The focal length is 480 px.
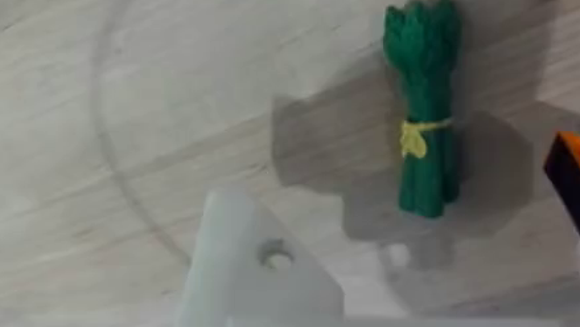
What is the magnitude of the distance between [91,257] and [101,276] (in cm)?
1.2

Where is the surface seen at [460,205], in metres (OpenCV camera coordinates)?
(0.086, 0.021, 0.238)

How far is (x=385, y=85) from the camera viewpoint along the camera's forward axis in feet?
0.753

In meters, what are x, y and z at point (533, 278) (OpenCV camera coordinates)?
(0.125, 0.059, 0.240)

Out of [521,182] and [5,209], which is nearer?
[521,182]

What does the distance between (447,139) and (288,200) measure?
0.089 meters

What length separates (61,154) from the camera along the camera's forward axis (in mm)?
276

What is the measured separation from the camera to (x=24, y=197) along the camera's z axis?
0.945ft

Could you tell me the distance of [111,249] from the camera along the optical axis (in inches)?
11.23

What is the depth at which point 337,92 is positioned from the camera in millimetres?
236

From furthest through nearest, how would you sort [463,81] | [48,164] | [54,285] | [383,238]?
1. [54,285]
2. [48,164]
3. [383,238]
4. [463,81]

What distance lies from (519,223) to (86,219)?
235 millimetres

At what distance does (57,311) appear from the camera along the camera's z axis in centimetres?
30.3

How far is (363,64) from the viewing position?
22.9 centimetres

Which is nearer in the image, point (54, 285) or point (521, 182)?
point (521, 182)

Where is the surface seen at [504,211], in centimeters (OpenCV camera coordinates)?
(10.7, 2.4, 23.4)

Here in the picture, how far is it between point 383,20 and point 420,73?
3.6cm

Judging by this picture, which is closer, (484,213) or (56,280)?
(484,213)

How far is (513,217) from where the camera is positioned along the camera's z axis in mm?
234

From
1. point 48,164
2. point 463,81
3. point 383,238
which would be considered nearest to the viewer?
point 463,81

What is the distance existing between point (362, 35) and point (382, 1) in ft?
0.057

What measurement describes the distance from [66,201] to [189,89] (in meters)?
0.100

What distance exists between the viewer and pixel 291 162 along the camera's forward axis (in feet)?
0.820
